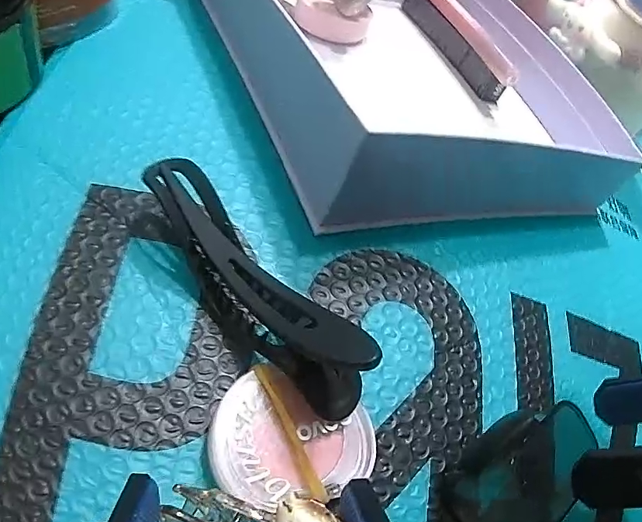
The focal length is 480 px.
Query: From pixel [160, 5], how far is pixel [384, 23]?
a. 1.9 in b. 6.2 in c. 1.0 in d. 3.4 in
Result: b. 6.2 in
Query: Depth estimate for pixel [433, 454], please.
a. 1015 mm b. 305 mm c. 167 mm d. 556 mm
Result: c. 167 mm
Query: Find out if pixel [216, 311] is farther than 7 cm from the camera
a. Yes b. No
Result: a. Yes
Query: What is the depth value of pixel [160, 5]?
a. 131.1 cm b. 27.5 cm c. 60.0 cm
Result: b. 27.5 cm
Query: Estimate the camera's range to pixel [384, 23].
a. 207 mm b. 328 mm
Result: b. 328 mm
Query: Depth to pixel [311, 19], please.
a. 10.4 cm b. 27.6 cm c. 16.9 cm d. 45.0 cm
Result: b. 27.6 cm
